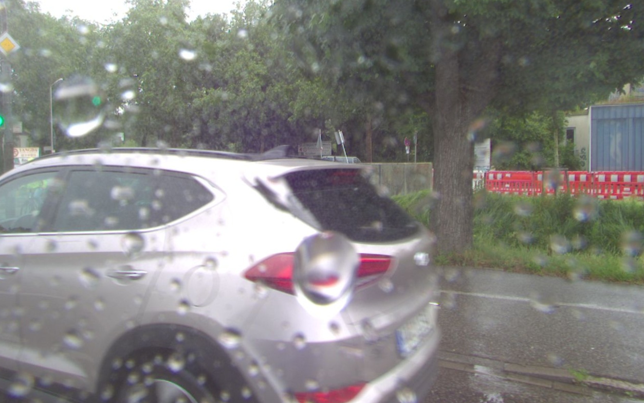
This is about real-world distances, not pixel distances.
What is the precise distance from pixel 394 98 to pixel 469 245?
2757 mm

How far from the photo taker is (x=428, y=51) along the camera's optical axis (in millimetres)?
7364

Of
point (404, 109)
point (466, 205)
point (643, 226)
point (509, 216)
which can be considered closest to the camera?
point (466, 205)

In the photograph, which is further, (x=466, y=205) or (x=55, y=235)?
(x=466, y=205)

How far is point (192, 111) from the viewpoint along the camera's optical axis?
1947 inches

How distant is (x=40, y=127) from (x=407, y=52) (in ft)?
143

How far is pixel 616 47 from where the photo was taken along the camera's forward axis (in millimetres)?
6947

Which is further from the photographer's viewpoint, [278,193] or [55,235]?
[55,235]

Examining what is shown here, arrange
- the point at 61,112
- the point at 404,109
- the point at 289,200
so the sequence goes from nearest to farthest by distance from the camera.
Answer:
the point at 289,200
the point at 404,109
the point at 61,112

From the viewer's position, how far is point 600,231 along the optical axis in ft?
40.6

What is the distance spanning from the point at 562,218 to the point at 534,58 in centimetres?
688

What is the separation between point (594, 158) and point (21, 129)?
88.8ft

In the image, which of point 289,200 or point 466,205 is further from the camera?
point 466,205

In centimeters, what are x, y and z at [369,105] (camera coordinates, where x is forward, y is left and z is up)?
(957, -87, 175)

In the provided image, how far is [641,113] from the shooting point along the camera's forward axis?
2691cm

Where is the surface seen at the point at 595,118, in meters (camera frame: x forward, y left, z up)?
(27.70, -14.02, 4.19)

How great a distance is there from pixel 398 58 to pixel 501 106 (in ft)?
6.83

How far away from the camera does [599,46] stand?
7.24 meters

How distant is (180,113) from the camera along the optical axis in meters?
47.3

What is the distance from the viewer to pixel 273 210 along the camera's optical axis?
86.0 inches

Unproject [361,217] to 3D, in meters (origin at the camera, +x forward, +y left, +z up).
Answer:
(2.27, -0.17, -0.07)

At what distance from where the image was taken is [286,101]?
46260 mm

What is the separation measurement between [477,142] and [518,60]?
126 centimetres
